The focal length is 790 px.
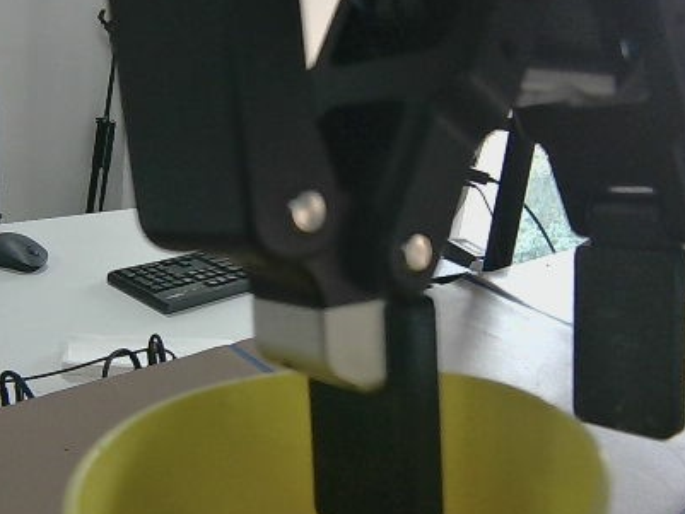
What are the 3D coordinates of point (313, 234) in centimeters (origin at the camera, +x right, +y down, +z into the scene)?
(-0.4, -0.3, 12.0)

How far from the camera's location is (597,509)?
0.101 m

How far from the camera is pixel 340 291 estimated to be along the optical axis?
5.01 inches

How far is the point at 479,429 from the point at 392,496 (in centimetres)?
1.9

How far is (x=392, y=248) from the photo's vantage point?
12.7 cm

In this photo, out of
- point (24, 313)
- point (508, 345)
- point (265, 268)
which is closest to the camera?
point (265, 268)

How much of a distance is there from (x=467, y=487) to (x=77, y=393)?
0.580 m

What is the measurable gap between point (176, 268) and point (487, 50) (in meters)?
1.077

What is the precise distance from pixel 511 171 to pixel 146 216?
106.4 cm

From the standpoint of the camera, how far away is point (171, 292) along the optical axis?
1.087 m

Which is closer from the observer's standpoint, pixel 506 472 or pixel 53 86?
pixel 506 472

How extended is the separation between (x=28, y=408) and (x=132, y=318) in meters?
0.411

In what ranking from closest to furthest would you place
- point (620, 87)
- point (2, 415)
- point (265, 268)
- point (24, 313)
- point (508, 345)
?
point (265, 268)
point (620, 87)
point (2, 415)
point (508, 345)
point (24, 313)

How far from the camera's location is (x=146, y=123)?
0.121 m

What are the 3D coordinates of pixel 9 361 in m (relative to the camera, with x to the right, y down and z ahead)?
(-0.376, 0.118, 0.874)

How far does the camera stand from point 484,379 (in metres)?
0.131

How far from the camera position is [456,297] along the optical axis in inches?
39.69

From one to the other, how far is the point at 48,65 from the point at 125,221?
1.376 meters

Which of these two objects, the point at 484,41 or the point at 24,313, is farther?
the point at 24,313

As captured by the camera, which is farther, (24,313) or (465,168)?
(24,313)

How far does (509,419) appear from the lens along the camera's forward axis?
0.419 ft

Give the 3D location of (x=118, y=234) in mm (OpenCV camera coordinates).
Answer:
(-378, -38, 1321)

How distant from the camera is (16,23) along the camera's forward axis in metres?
2.398
